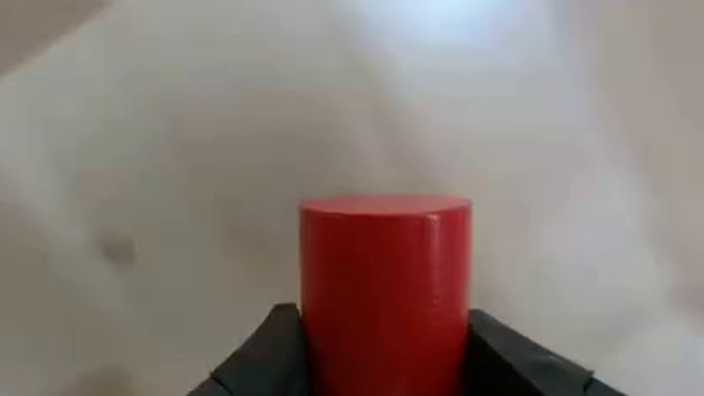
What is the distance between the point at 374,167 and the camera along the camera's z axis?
0.13 m

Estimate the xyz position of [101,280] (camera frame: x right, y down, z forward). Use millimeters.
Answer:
(-61, 20, 131)

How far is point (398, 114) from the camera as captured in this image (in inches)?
4.91

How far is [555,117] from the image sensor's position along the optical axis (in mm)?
126

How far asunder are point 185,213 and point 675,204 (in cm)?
11.3

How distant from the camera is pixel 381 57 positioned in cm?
12.2

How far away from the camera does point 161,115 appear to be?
123 millimetres

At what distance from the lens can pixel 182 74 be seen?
122 millimetres

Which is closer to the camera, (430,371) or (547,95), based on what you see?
(430,371)

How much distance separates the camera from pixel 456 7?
121mm

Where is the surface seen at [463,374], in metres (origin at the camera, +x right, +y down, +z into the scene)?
(0.019, 0.030, 0.093)

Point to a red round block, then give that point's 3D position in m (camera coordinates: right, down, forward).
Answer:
(386, 352), at (0.005, 0.023, 0.082)

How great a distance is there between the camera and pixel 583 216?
13.1 centimetres

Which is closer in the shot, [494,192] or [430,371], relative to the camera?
[430,371]

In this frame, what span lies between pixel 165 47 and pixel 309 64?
31 millimetres

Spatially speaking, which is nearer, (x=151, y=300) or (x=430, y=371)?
(x=430, y=371)

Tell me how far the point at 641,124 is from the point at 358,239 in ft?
0.27

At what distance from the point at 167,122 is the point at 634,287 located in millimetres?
116
